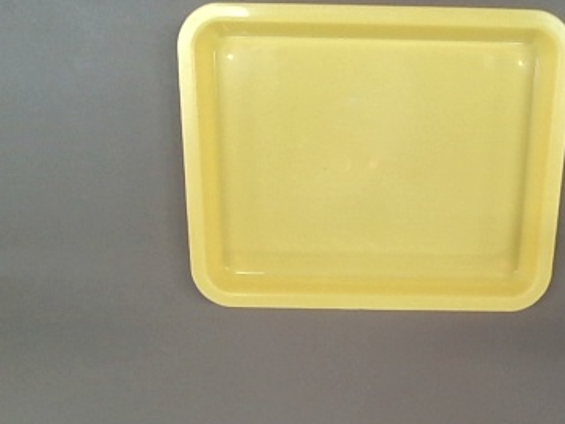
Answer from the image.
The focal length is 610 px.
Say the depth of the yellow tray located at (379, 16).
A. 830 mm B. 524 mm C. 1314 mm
B
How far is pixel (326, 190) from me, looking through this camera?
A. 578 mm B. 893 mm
A
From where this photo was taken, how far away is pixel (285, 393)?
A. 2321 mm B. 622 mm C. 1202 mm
B
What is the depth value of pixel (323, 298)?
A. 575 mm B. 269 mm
A
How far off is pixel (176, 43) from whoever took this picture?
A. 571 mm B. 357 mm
A
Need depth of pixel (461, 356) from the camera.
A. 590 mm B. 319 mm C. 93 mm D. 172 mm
A
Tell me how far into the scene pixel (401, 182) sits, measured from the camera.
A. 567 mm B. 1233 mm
A
